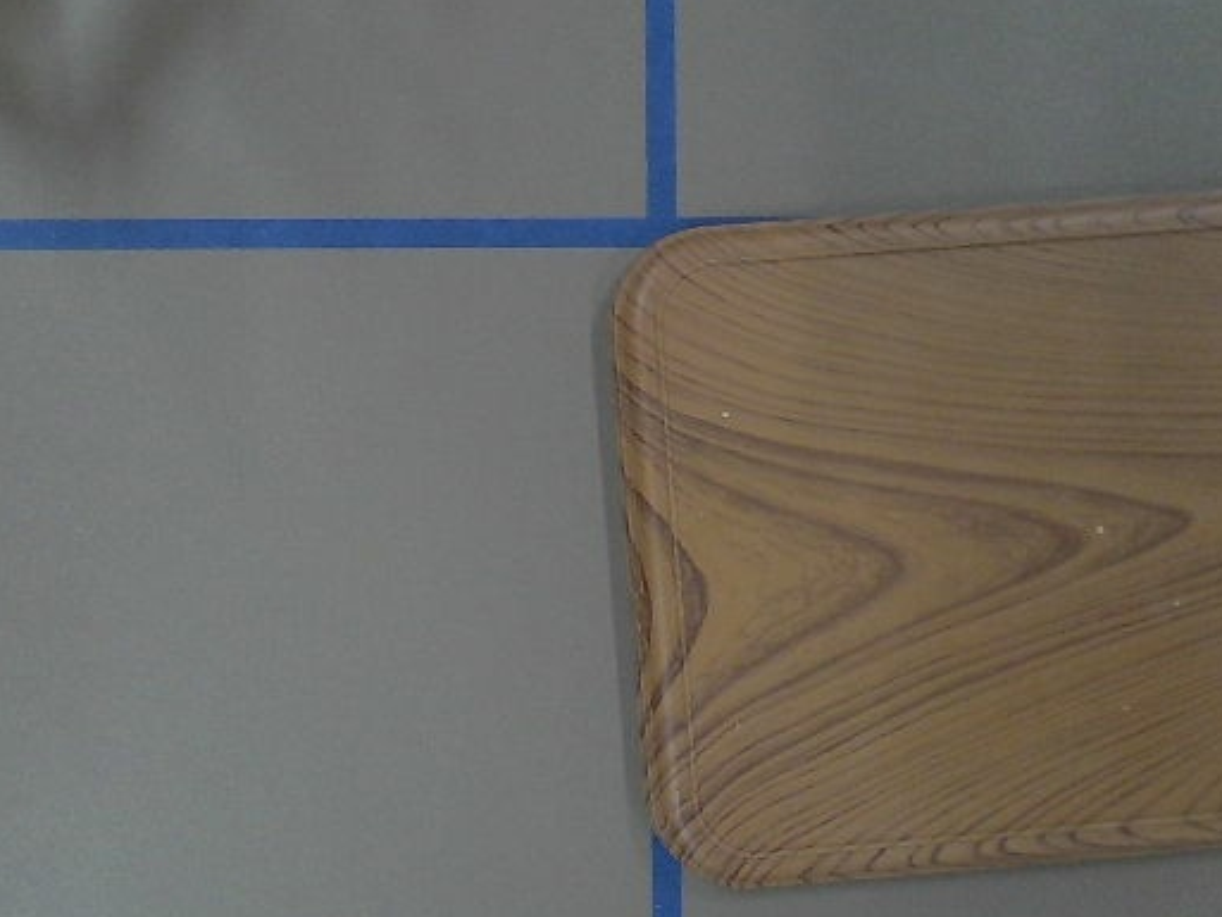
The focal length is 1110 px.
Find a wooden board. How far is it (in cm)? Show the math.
Position in the image: (932, 444)
Opposite edges: (921, 217), (965, 868)
Span in pixels = √((965 - 921)² + (868 - 217)²) = 652 px
Real span ≈ 21.2 cm
Distance from the camera = focal length · real span / span in pixels = 1110 · 21.2 / 652 = 36.1 cm
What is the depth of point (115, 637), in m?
0.366
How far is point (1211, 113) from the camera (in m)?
0.373
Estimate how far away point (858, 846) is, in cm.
35.7
